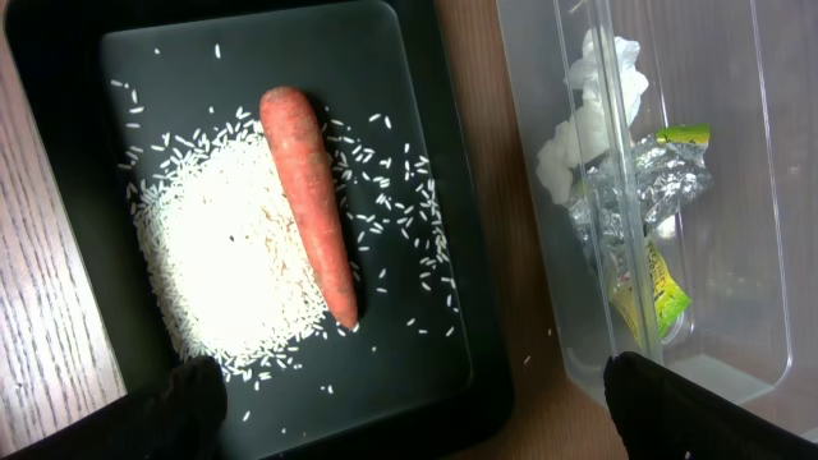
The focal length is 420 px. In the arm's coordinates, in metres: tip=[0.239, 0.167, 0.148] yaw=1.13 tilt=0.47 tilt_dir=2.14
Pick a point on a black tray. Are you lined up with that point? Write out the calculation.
Black tray: at (418, 401)
Spot straight below the gripper: (344, 275)
Error right in the picture: about 0.049 m
Error up in the picture: about -0.086 m
Picture right, in the arm's axes = (cos(yaw), sin(yaw)) = (cos(1.13), sin(1.13)) = (0.427, 0.904)
Picture up, in the arm's axes = (-sin(yaw), cos(yaw)) = (-0.904, 0.427)
Move = error right * picture right + error up * picture up = 0.049 * (0.427, 0.904) + (-0.086) * (-0.904, 0.427) = (0.099, 0.008) m
New position = tip + move = (0.239, 0.167) + (0.099, 0.008) = (0.338, 0.175) m
Distance to move = sqrt(0.099^2 + 0.008^2) = 0.099 m
Lined up (within 0.02 m)? 0.099 >= 0.02, so no
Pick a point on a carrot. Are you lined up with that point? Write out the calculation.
Carrot: at (288, 115)
Spot straight below the gripper: (344, 275)
Error right in the picture: about -0.029 m
Error up in the picture: about 0.086 m
Picture right, in the arm's axes = (cos(yaw), sin(yaw)) = (cos(1.13), sin(1.13)) = (0.427, 0.904)
Picture up, in the arm's axes = (-sin(yaw), cos(yaw)) = (-0.904, 0.427)
Move = error right * picture right + error up * picture up = -0.029 * (0.427, 0.904) + 0.086 * (-0.904, 0.427) = (-0.090, 0.011) m
New position = tip + move = (0.239, 0.167) + (-0.090, 0.011) = (0.149, 0.178) m
Distance to move = sqrt((-0.090)^2 + 0.011^2) = 0.091 m
Lined up (within 0.02 m)? 0.091 >= 0.02, so no
